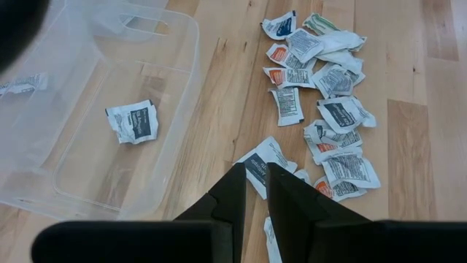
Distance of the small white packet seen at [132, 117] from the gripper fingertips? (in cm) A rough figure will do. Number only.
20

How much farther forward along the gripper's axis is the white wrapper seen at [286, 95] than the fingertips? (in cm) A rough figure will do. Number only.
18

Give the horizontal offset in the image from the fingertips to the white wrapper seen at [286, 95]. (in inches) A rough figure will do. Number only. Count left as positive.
-2

